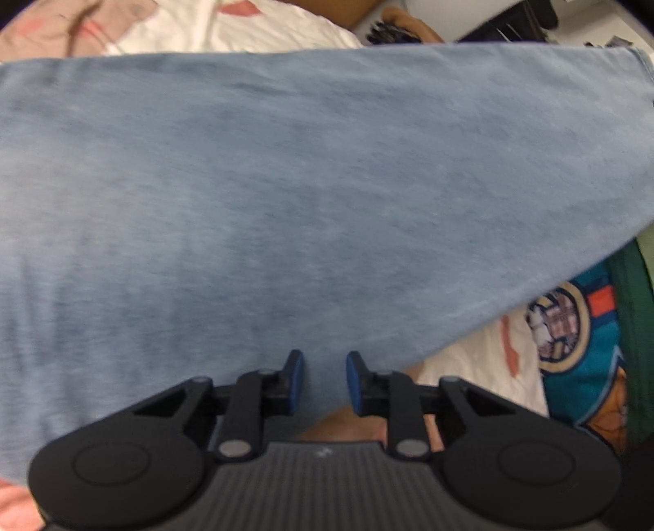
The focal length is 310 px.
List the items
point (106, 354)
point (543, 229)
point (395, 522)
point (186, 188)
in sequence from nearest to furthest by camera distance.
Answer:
point (395, 522), point (106, 354), point (186, 188), point (543, 229)

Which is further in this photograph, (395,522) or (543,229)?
(543,229)

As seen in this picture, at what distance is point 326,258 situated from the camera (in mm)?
149

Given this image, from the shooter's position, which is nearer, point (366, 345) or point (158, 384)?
point (158, 384)

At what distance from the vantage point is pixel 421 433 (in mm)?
64

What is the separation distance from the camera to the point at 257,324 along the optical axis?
0.14 metres

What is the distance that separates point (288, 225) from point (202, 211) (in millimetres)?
45

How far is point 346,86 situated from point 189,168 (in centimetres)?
12.7

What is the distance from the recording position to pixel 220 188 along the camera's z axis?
146mm

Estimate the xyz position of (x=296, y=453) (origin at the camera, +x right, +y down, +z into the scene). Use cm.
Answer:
(-0.6, 3.8, 5.7)

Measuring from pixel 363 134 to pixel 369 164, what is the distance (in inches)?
0.97

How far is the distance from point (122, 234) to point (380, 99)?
0.621 ft

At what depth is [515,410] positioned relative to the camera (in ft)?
0.22

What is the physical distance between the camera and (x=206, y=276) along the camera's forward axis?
13.0 cm

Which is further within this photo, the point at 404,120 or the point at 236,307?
the point at 404,120

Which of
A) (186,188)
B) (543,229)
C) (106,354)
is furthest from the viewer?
(543,229)

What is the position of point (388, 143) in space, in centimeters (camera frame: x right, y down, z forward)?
(4.2, -8.9, 17.7)

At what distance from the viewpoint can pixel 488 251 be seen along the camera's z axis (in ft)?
0.56

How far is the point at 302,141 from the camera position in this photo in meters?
0.17

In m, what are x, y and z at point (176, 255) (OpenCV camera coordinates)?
(-0.068, -0.011, 0.127)

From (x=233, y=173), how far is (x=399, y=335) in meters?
0.12

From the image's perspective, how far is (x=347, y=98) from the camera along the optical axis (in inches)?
7.22

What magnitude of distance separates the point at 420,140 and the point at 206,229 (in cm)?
14.9
